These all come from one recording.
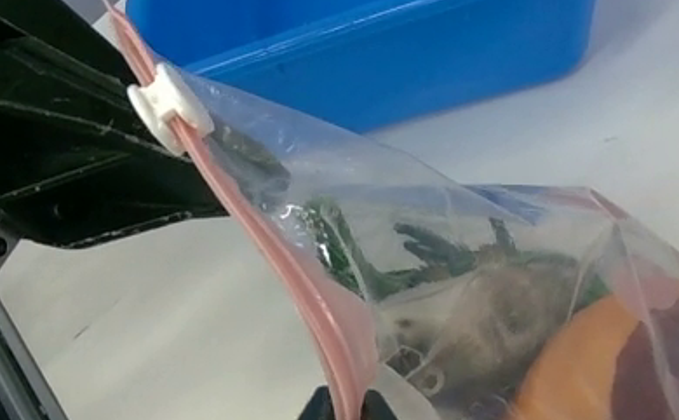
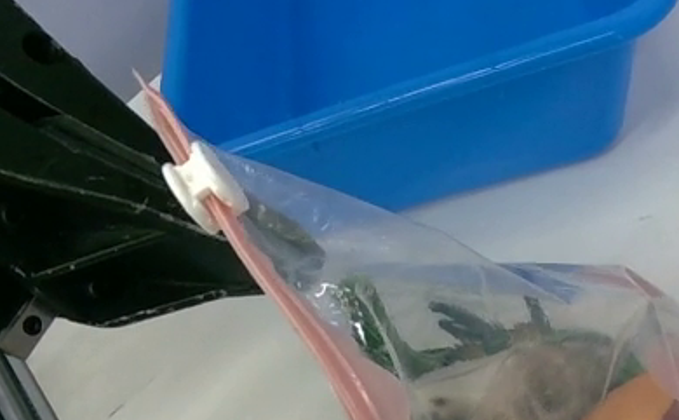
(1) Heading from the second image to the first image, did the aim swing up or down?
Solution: down
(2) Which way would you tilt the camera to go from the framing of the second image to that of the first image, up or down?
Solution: down
